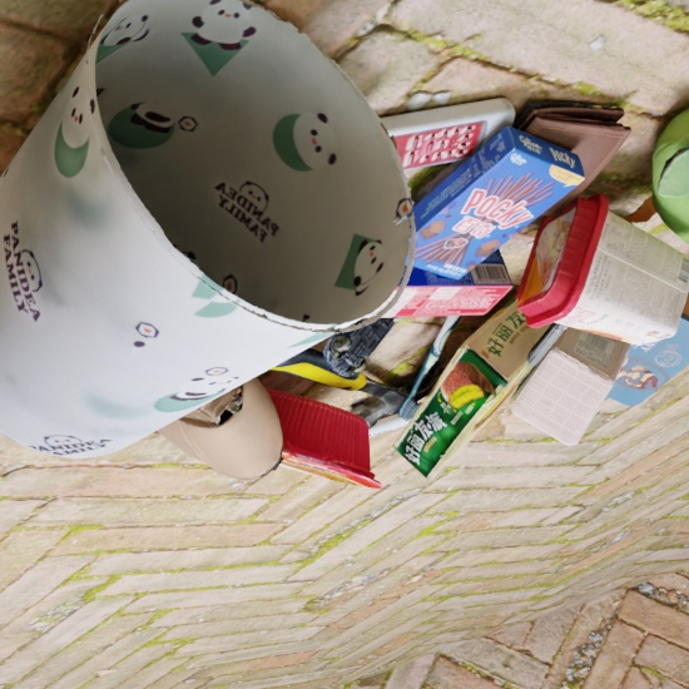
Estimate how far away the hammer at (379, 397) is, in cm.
116.5
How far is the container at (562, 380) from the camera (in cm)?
127.2
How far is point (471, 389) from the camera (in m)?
1.20
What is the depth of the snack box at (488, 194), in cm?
93.8
